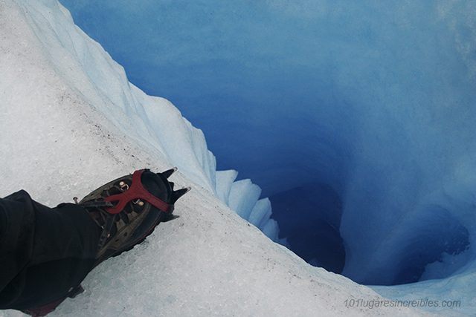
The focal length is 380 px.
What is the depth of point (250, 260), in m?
0.682
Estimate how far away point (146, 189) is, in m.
0.617
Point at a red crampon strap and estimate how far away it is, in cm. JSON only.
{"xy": [134, 194], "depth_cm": 60.6}
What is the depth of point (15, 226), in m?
0.447
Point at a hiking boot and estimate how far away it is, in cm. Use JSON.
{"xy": [130, 209], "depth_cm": 61.4}
